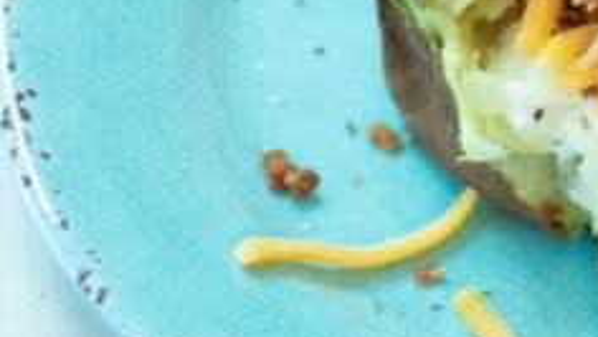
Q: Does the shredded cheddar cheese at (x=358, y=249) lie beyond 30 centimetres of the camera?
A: yes
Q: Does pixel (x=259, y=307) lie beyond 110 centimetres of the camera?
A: no
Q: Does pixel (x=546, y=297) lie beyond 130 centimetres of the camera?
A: no
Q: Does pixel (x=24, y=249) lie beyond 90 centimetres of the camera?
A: no
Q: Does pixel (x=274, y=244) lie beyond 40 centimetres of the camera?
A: yes
